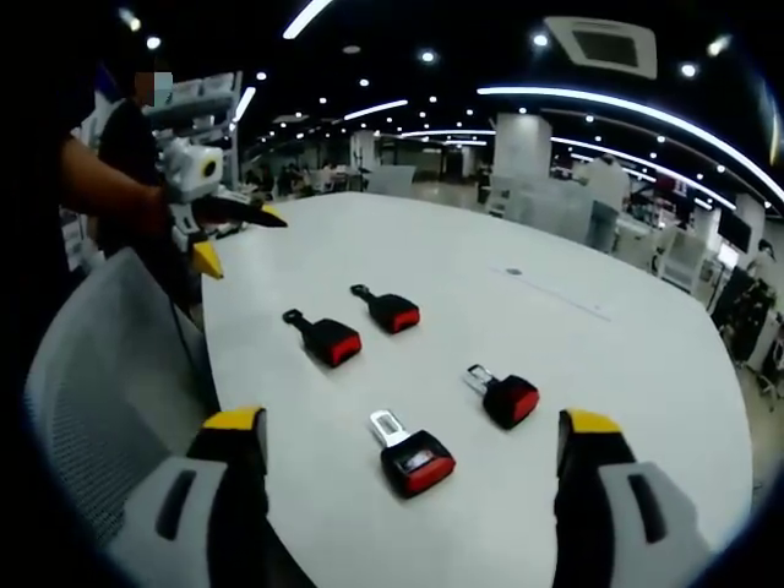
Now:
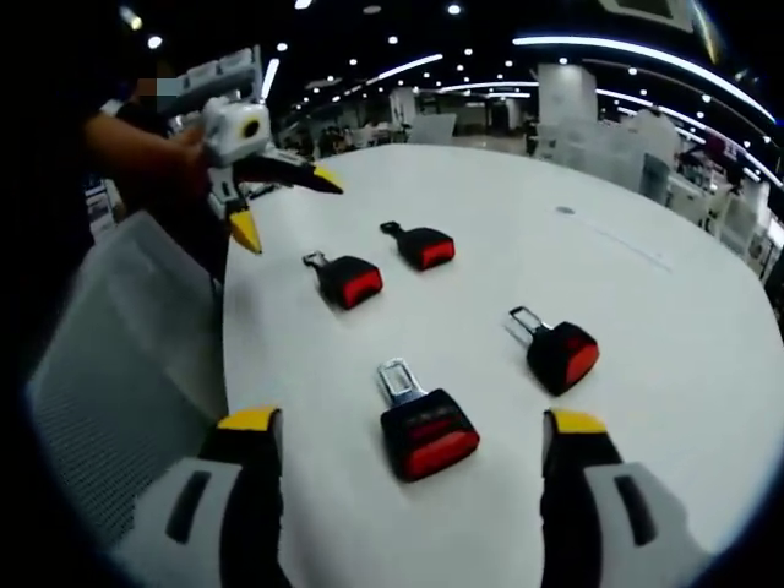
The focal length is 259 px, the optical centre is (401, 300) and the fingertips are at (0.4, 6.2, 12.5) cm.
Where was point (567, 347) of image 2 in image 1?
[514, 394]
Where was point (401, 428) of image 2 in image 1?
[399, 459]
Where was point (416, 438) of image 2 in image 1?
[411, 465]
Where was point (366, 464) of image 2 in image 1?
[371, 490]
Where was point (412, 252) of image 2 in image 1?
[383, 318]
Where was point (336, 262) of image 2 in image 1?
[317, 324]
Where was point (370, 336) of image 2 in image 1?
[357, 391]
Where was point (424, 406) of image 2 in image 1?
[412, 442]
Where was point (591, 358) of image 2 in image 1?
[533, 401]
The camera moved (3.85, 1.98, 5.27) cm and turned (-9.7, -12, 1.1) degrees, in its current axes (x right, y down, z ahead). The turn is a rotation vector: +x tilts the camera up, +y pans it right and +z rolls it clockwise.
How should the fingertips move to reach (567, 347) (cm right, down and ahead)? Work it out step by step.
In image 1: (514, 394)
Lens distortion: too large to triangulate
Depth ≈ 15.5 cm
Right of the camera ≈ 11.8 cm
Down from the camera ≈ 3.4 cm
From the fingertips = (right, down, depth) − fingertips = (11.8, 3.4, 15.5) − (0.4, 6.2, 12.5) = (11.4, -2.8, 3.0) cm
Between the fingers? no
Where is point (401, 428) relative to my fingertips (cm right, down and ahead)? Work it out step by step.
In image 1: (399, 459)
Lens distortion: large, but it has little effect on this depth
Without the rotation = (399, 459) rotated by (9.7, 12, -1.1) degrees = (454, 406)
Disparity in x = 454 − 401 = 53 px
Pixels from centre = 454 − 401 = 53 px
Depth = (focal length × move right − pixels from centre × move ahead) / disparity = (259 × 3.85 − 53 × 5.27) / 53 = (997.15 − 279.31) / 53 = 717.84 / 53 = 13.5 cm
Right of the camera ≈ 0.0 cm
Down from the camera ≈ 7.3 cm
From the fingertips = (right, down, depth) − fingertips = (0.0, 7.3, 13.5) − (0.4, 6.2, 12.5) = (-0.4, 1.1, 1.0) cm
Between the fingers? maybe
